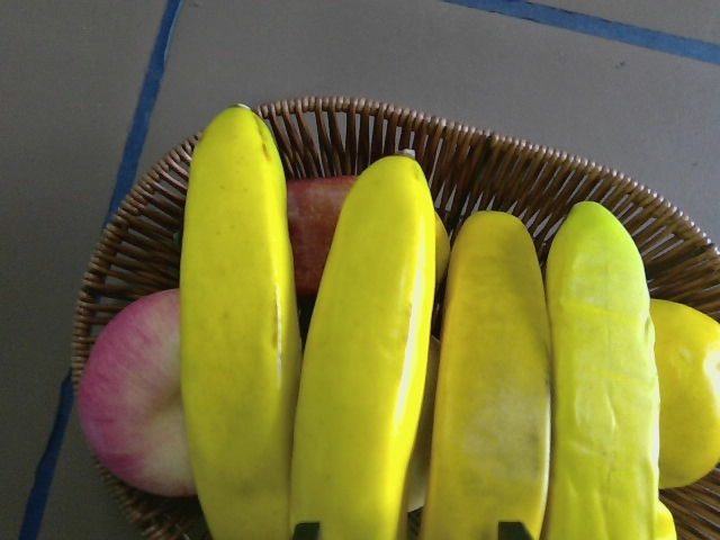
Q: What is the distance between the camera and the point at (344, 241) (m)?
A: 0.179
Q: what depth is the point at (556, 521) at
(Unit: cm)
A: 15.7
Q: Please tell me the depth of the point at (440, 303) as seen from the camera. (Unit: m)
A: 0.200
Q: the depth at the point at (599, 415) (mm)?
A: 161
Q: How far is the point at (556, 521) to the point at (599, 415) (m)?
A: 0.034
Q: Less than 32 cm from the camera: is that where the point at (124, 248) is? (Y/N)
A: Y
